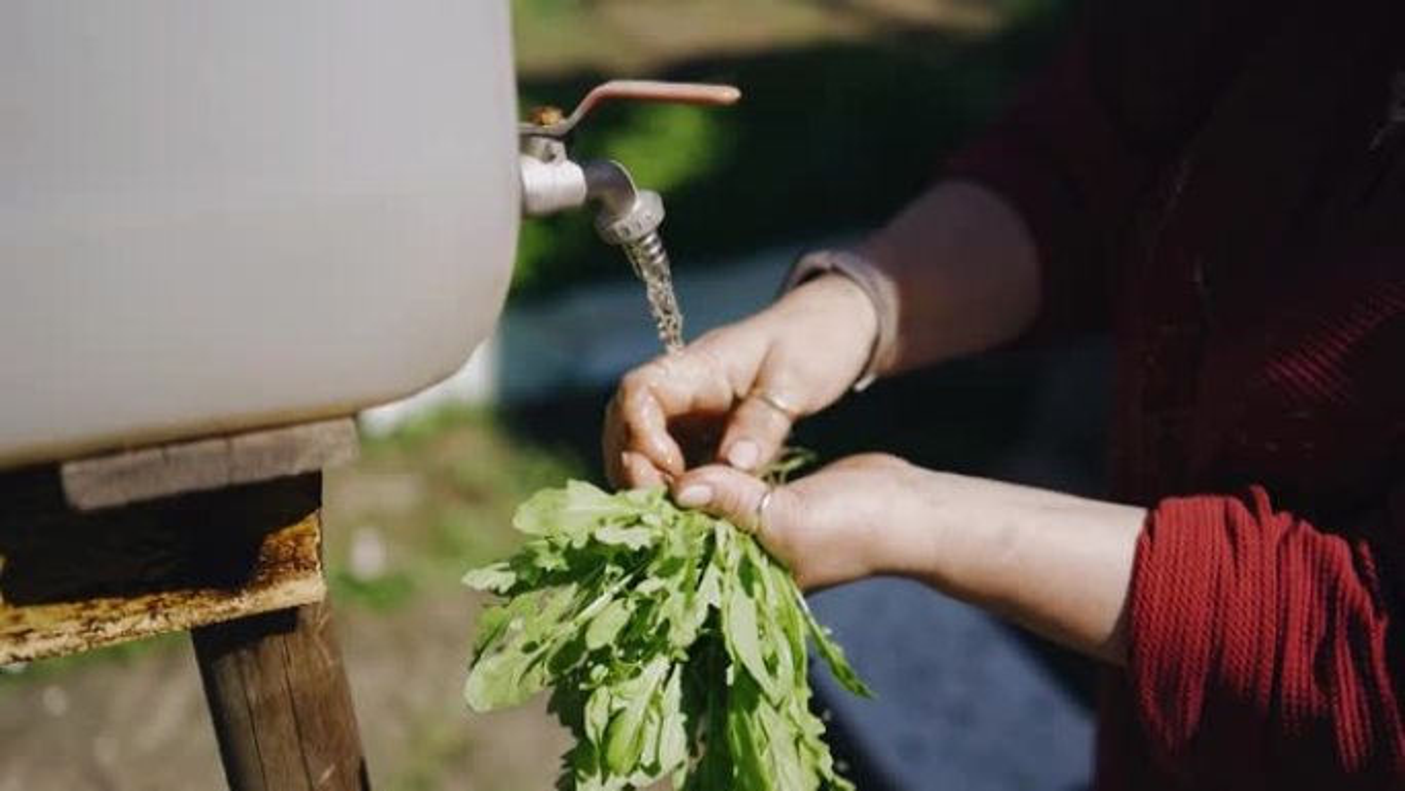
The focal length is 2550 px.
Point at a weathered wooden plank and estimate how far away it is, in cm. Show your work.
Pixel: (208, 463)
Edges: (64, 487), (356, 438)
Size in the image = sqrt((356 - 64)^2 + (487 - 438)^2) = 296 px
Actual size: about 12.2 cm
Depth = focal length * actual size / size in the image = 2550 * 12.2 / 296 = 105.1 cm
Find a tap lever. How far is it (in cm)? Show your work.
Pixel: (629, 93)
Edges: (518, 128), (738, 89)
Size in the image = sqrt((738 - 518)^2 + (128 - 89)^2) = 223 px
Actual size: about 10.2 cm
Depth = focal length * actual size / size in the image = 2550 * 10.2 / 223 = 116.6 cm
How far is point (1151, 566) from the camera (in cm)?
124.2
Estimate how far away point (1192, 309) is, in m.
1.352
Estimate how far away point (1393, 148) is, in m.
1.226
